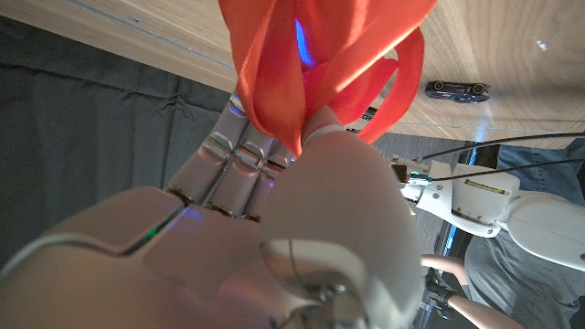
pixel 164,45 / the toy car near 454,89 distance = 45.8 centimeters
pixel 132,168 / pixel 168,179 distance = 10.9 centimeters
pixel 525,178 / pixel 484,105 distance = 82.7 centimeters
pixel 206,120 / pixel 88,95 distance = 30.6 centimeters
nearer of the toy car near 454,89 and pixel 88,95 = The toy car near 454,89
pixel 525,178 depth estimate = 82.4 centimeters
